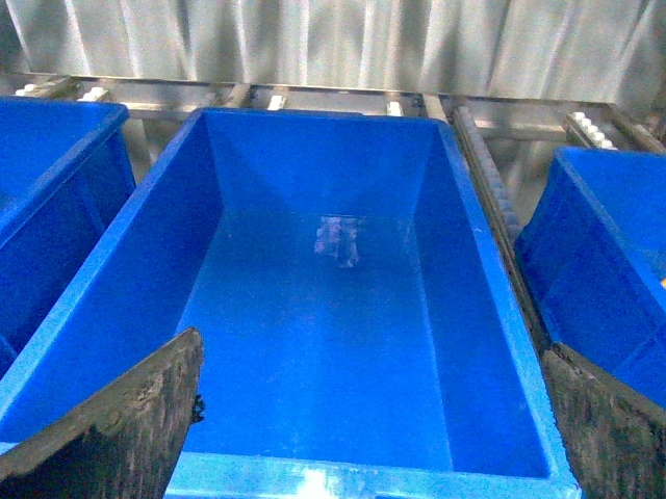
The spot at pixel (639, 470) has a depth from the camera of 72 mm.
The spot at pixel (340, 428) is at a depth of 416 mm.
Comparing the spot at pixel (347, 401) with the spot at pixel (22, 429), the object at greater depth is the spot at pixel (347, 401).
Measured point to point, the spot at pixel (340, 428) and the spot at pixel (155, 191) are 317 mm apart.
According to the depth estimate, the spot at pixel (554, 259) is 516 mm from the camera.
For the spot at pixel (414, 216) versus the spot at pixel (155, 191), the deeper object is the spot at pixel (414, 216).
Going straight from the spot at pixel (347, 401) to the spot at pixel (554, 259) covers 311 mm.
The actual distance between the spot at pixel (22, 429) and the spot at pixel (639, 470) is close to 311 mm.
